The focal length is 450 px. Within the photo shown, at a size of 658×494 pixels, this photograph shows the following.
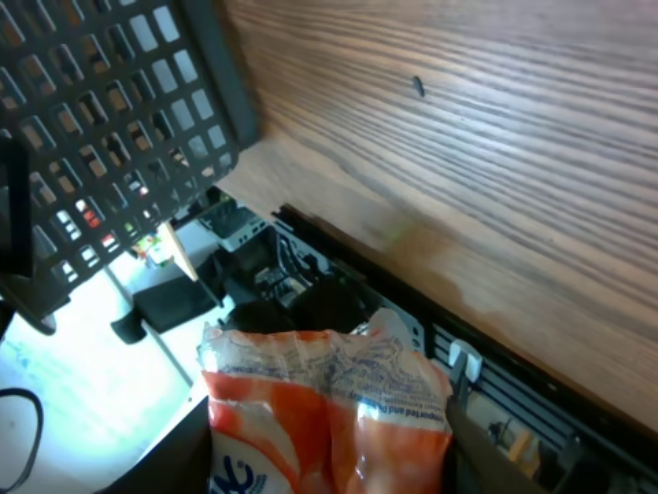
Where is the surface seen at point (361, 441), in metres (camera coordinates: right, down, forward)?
(0.005, 0.032, 0.072)

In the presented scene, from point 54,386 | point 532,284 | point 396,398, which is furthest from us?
point 54,386

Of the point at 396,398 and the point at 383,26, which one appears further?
the point at 383,26

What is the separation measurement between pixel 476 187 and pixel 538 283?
73mm

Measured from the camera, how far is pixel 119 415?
3213 millimetres

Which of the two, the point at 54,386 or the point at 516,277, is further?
the point at 54,386

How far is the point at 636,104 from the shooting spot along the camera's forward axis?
18.2cm

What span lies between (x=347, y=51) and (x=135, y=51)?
187 millimetres

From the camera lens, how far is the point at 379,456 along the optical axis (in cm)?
7.1

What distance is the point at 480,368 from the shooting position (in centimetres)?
36.2

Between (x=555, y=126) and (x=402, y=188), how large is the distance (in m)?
0.136

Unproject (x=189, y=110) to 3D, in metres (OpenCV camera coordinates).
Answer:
(-0.129, -0.127, 0.413)

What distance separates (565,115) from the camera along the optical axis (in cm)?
20.9

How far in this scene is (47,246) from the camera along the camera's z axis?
363 mm

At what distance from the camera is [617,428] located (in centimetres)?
29.2

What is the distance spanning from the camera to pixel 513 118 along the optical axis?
231 millimetres

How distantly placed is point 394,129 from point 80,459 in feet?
12.238

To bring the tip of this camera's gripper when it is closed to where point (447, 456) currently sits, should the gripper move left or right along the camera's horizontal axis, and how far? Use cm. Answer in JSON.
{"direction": "right", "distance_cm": 1.9}

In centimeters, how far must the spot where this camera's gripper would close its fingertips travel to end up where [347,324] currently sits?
30.0

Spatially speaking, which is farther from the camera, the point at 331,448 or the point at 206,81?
the point at 206,81

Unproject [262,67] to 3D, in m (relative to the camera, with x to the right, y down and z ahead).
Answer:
(-0.060, -0.162, 0.400)

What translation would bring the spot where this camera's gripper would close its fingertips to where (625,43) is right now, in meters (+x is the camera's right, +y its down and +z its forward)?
(0.117, -0.115, 0.078)

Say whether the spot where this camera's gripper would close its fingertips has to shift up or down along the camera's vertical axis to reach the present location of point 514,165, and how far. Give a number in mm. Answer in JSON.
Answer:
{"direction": "up", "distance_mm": 80}

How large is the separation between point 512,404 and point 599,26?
283 millimetres

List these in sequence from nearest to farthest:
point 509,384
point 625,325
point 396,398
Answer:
point 396,398 < point 625,325 < point 509,384

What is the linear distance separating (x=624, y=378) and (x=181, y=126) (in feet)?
1.307

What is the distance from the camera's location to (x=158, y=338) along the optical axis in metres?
3.134
